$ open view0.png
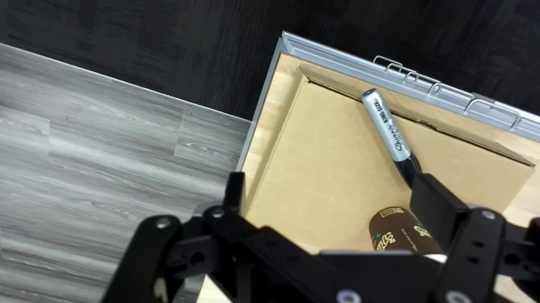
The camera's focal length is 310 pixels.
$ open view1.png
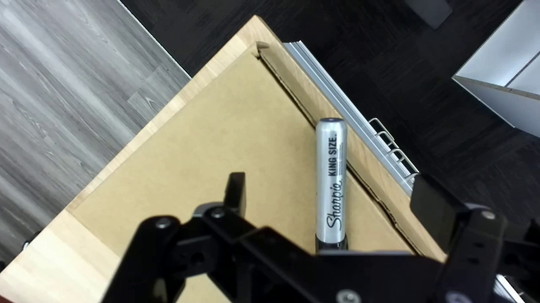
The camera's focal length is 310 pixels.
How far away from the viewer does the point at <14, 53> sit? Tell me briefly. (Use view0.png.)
Around 122.8 cm.

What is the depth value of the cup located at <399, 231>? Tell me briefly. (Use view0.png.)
35.5 cm or so.

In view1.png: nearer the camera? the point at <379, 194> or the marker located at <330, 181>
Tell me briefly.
The marker located at <330, 181>, by the look of it.

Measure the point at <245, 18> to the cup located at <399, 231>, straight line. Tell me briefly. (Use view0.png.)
Straight line: 105.2 cm.

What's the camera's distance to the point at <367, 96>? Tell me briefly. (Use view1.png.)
Close to 112.0 cm.

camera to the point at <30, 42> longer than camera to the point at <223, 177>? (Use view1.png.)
yep

